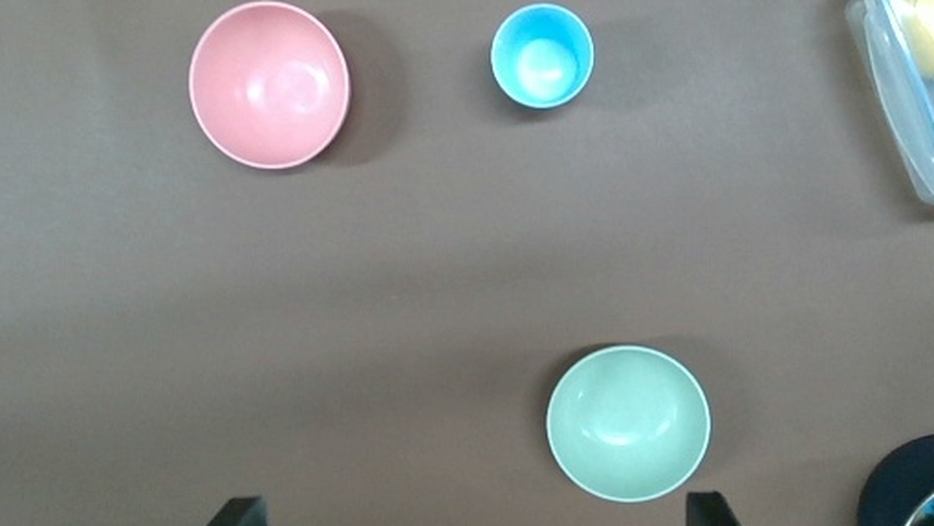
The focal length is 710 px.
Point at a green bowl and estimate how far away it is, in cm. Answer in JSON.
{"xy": [629, 411], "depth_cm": 62.7}
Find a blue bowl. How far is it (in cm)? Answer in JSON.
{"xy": [544, 50], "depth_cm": 59.7}
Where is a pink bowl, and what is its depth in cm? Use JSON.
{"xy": [268, 76], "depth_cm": 61.1}
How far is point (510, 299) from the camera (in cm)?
63.4
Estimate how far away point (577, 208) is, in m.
0.620
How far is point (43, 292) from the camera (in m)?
0.666
